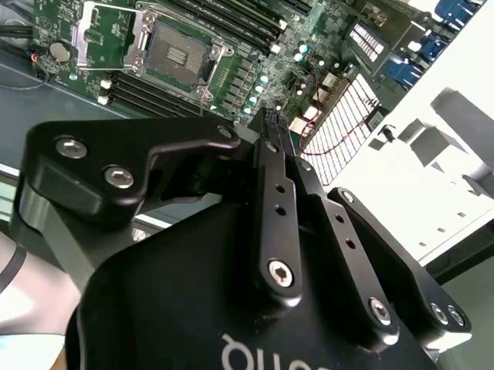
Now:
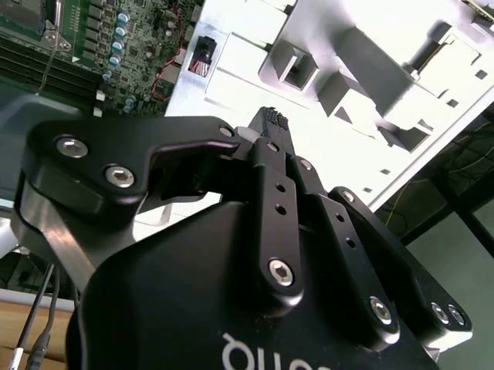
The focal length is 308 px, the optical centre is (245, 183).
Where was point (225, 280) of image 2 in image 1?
on the gripper
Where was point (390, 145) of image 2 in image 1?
[475, 193]
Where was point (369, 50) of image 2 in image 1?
[476, 116]
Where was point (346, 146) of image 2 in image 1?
[428, 190]
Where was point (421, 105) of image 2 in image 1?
out of view
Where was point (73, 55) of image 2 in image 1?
[212, 104]
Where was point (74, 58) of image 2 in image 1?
[212, 107]
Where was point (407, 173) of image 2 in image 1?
[483, 218]
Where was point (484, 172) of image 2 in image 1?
out of view
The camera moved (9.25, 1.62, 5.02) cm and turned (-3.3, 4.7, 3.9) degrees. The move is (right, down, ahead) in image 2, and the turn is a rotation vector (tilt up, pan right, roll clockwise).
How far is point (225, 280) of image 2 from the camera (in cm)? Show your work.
In image 1: it moves with the camera, so can't triangulate
Depth by eye ≈ 7.0 cm
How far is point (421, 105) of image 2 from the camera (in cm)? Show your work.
In image 1: out of view, so can't triangulate
Depth by eye ≈ 20.8 cm
